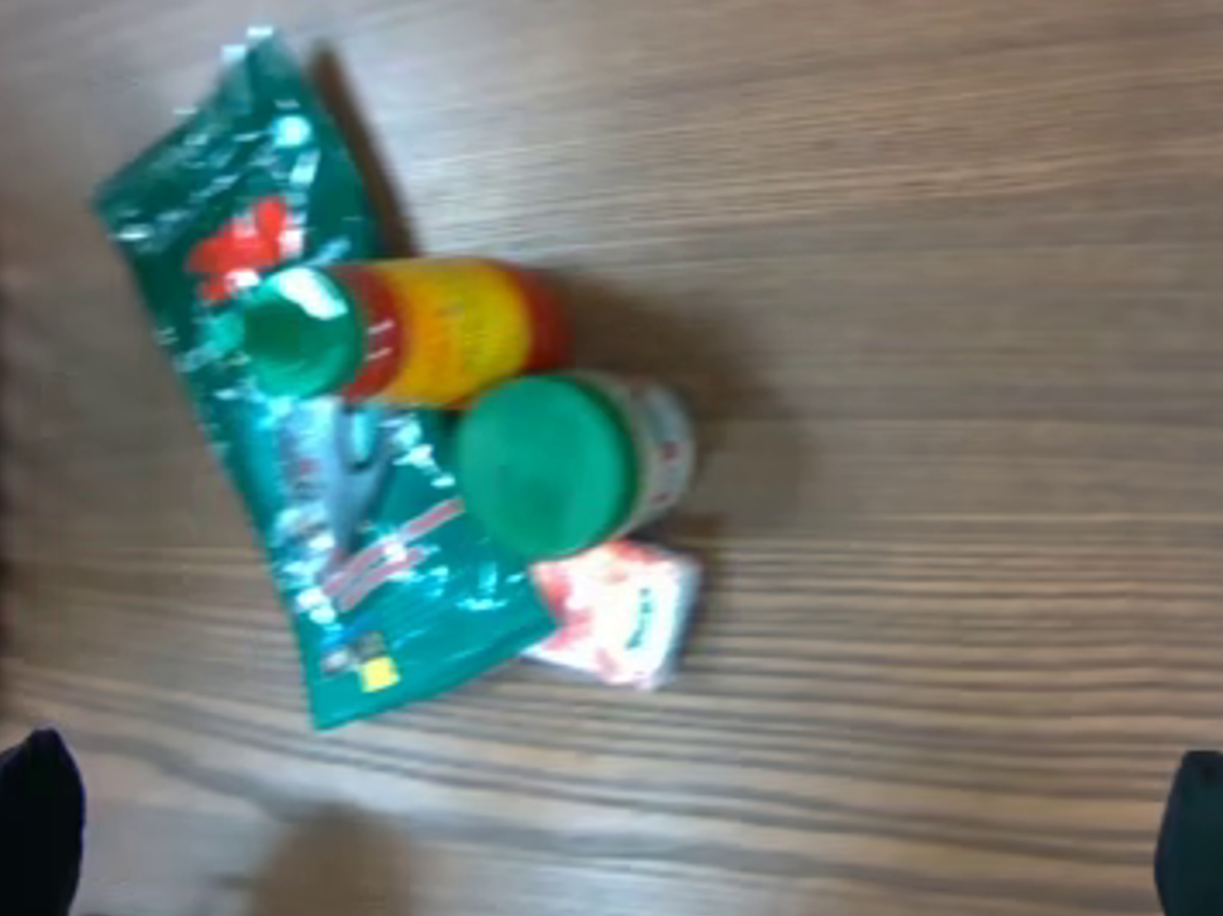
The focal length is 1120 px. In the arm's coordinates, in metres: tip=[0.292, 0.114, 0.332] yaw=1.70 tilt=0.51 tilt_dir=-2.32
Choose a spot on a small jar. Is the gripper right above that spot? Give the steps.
Small jar: pixel (573, 442)
Spot straight below the gripper: (932, 447)
Error right in the image ≈ -0.113 m
Error up in the image ≈ 0.005 m
Image right, in the arm's axes = (cos(yaw), sin(yaw)) = (cos(1.70), sin(1.70)) = (-0.129, 0.992)
Image up, in the arm's axes = (-sin(yaw), cos(yaw)) = (-0.992, -0.129)
Move = error right × image right + error up × image up = -0.113 × (-0.129, 0.992) + 0.005 × (-0.992, -0.129) = (0.010, -0.113) m
New position = tip + move = (0.292, 0.114) + (0.010, -0.113) = (0.302, 0.001) m
Distance to move = √(0.010² + (-0.113)²) = 0.113 m
Lined up (within 0.02 m)? 0.113 ≥ 0.02, so no
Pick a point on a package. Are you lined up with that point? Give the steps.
Package: pixel (618, 590)
Spot straight below the gripper: (932, 447)
Error right in the image ≈ -0.118 m
Error up in the image ≈ -0.059 m
Image right, in the arm's axes = (cos(yaw), sin(yaw)) = (cos(1.70), sin(1.70)) = (-0.129, 0.992)
Image up, in the arm's axes = (-sin(yaw), cos(yaw)) = (-0.992, -0.129)
Move = error right × image right + error up × image up = -0.118 × (-0.129, 0.992) + (-0.059) × (-0.992, -0.129) = (0.074, -0.109) m
New position = tip + move = (0.292, 0.114) + (0.074, -0.109) = (0.366, 0.005) m
Distance to move = √(0.074² + (-0.109)²) = 0.132 m
Lined up (within 0.02 m)? 0.132 ≥ 0.02, so no
